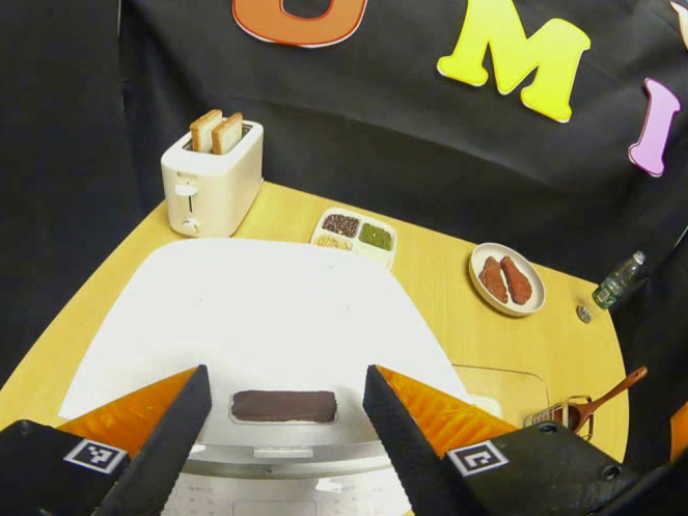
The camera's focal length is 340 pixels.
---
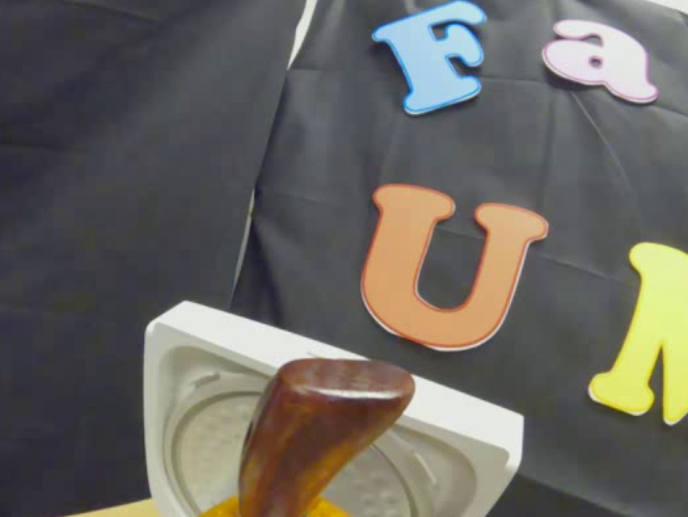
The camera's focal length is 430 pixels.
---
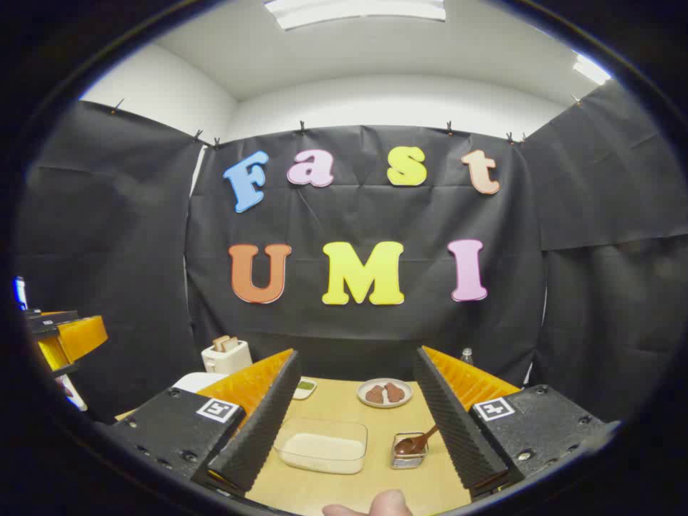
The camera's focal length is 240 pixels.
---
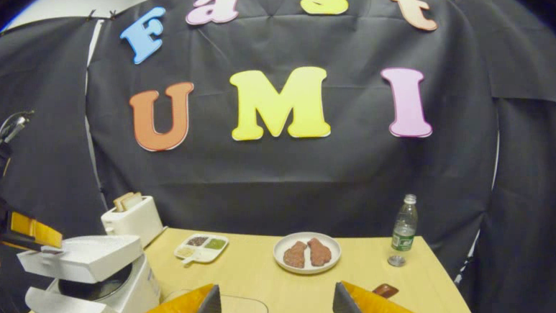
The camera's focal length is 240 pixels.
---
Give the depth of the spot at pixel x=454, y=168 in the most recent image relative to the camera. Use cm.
72.8
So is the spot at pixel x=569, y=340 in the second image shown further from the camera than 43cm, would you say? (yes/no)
Yes.
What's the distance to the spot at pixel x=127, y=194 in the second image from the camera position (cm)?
78.0
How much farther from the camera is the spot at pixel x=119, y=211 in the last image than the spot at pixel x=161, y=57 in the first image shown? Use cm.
12.6
